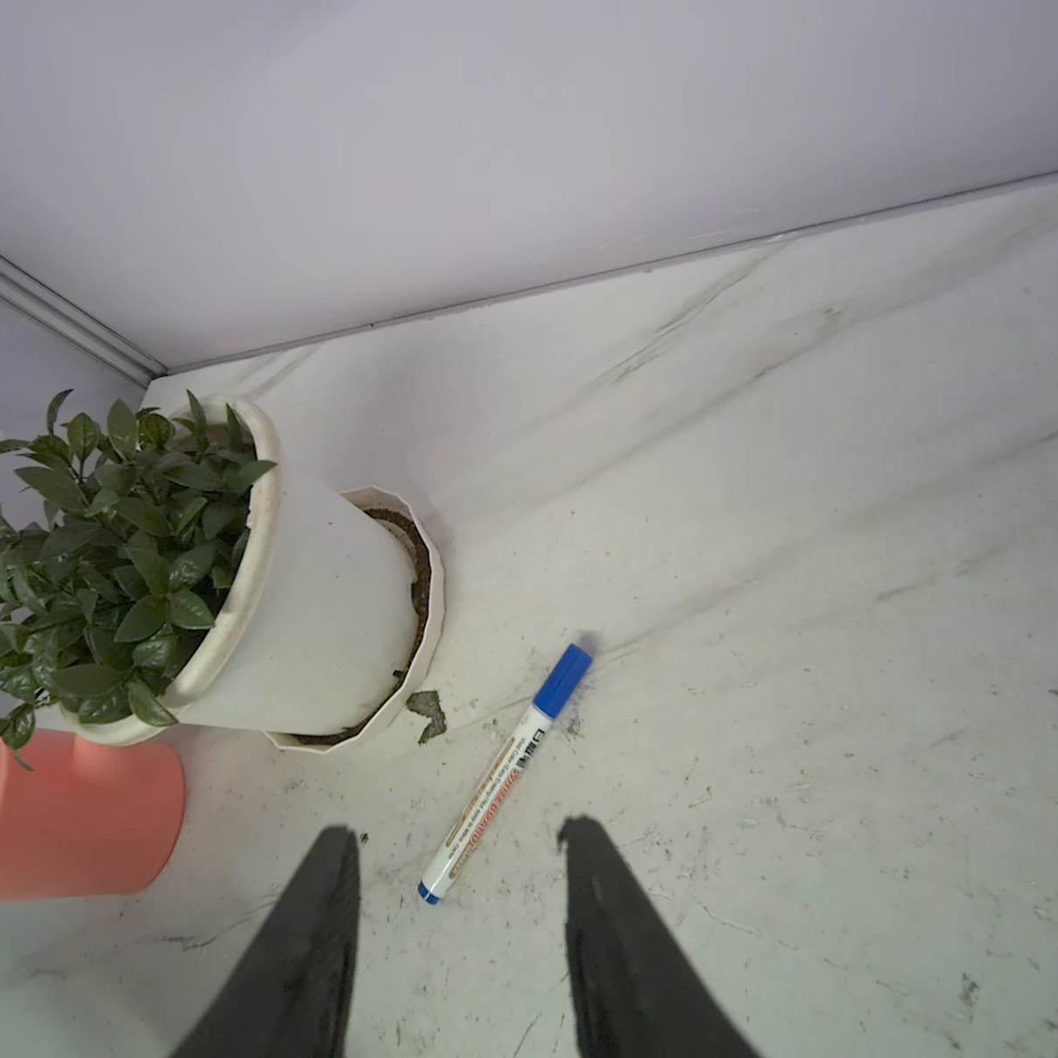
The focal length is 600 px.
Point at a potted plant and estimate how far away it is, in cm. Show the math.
Location: (201, 592)
Edges: (144, 409), (159, 730)
Span in the image = √((159 - 144)² + (730 - 409)²) = 321 px
Actual span ≈ 13.6 cm
Distance = focal length × actual span / span in the image = 600 × 13.6 / 321 = 25.4 cm
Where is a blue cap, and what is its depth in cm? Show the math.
Location: (571, 666)
Edges: (542, 712), (584, 651)
Span in the image = √((584 - 542)² + (712 - 651)²) = 74 px
Actual span ≈ 3.5 cm
Distance = focal length × actual span / span in the image = 600 × 3.5 / 74 = 28.4 cm
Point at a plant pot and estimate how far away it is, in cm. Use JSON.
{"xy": [71, 828], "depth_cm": 36.1}
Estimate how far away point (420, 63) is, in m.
0.319
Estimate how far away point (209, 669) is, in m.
0.240
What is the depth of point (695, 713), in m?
0.265
